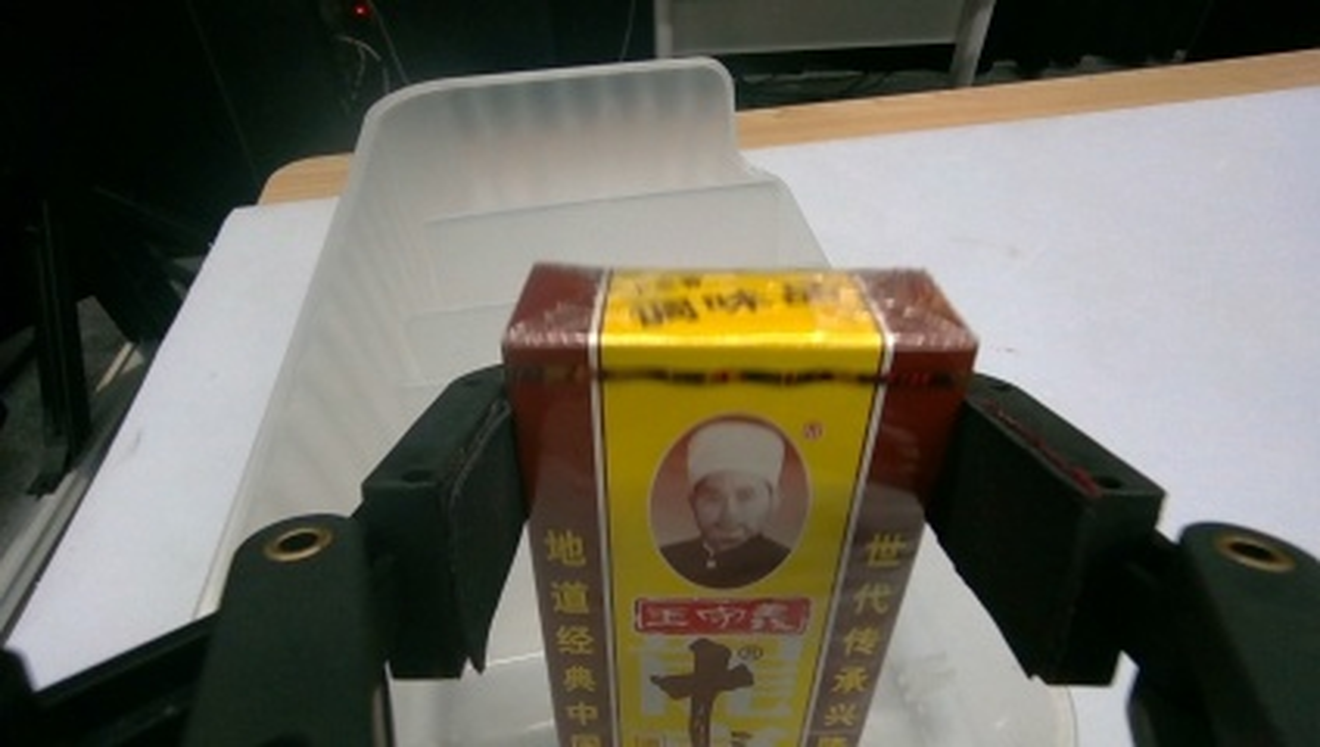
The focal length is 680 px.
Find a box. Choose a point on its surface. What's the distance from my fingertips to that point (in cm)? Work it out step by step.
Where the fingertips would meet: at (717, 418), depth ≈ 11.4 cm
Box: at (736, 396), depth ≈ 7.8 cm
Ahead = object depth - fingertip depth = 7.8 - 11.4 = -3.6 cm
Right of the fingertips ≈ -0.1 cm
Down from the fingertips ≈ -0.5 cm
Straight-line distance = √(ahead² + right² + down²) = √((-3.6)² + (-0.1)² + (-0.5)²) = 3.6 cm
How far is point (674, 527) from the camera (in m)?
0.089
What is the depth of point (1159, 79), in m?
0.469
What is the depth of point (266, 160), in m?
1.122
